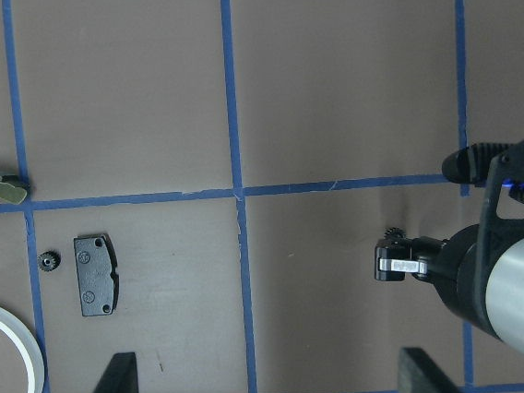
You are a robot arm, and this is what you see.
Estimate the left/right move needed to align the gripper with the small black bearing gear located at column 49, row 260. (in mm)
With respect to the gripper tips, the lateral displacement of the small black bearing gear located at column 49, row 260 is 217 mm left.

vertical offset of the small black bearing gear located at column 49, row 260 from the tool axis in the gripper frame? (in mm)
The gripper's vertical error to the small black bearing gear located at column 49, row 260, expressed in its own frame, is 38 mm down.

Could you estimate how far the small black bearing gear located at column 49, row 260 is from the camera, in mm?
Along the camera's viewing axis, the small black bearing gear located at column 49, row 260 is 475 mm out.

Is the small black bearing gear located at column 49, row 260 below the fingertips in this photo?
No.

